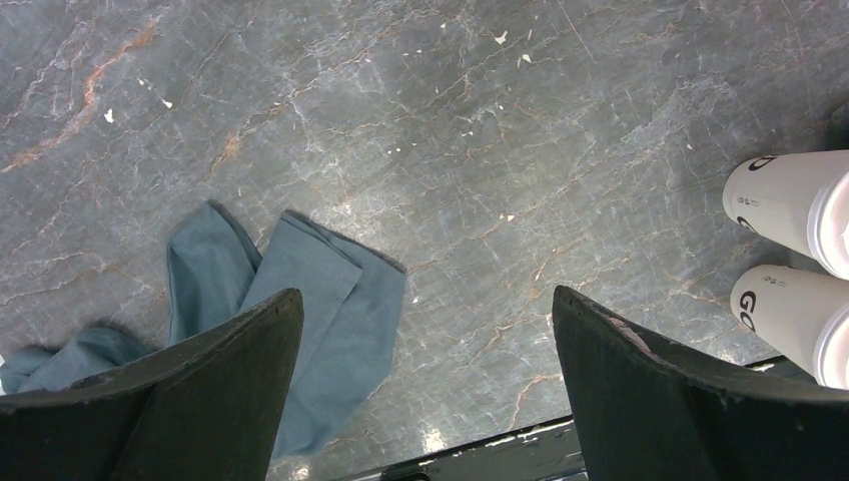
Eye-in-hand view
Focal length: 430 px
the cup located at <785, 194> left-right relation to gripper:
right
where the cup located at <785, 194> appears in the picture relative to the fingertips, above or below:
above
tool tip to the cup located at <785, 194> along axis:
13.5cm
